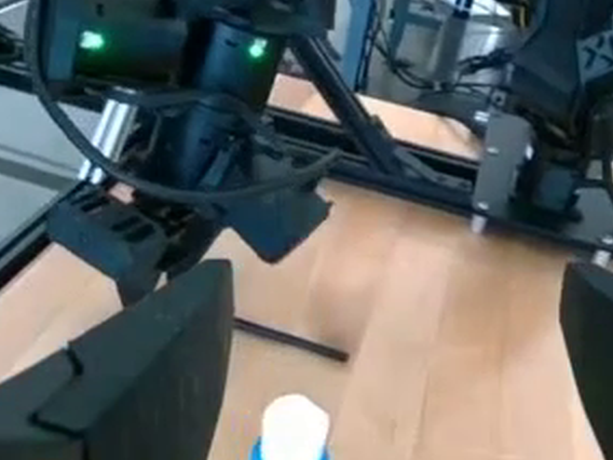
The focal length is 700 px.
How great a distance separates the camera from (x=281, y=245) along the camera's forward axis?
39.0 cm

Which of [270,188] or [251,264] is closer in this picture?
[270,188]

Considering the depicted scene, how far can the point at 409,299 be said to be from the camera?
520mm

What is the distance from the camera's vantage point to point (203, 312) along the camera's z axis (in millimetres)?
89

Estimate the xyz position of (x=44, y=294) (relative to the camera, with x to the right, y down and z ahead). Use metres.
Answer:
(-0.172, 0.042, 0.475)

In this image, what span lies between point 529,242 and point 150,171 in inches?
13.71

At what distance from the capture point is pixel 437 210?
0.62 meters

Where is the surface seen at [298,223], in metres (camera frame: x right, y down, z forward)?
(-0.004, -0.004, 0.393)

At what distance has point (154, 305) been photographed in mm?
88

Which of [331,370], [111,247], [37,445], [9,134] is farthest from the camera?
[9,134]

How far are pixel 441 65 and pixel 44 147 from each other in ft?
4.73

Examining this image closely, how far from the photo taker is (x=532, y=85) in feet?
1.77

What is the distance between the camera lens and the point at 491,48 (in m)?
2.69

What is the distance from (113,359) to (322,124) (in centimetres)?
62.4

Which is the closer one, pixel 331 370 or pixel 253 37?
pixel 253 37

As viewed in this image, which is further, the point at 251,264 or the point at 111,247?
the point at 251,264

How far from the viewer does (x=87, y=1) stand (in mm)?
315

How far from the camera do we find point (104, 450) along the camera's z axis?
0.209ft

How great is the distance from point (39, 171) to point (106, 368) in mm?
2124

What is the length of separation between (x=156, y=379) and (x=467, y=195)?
1.837ft

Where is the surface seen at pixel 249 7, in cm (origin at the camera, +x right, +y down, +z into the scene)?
(-2.8, -10.8, 33.5)

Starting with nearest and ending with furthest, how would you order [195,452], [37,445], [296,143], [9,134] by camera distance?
[37,445], [195,452], [296,143], [9,134]

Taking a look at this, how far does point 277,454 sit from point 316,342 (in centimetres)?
18.0
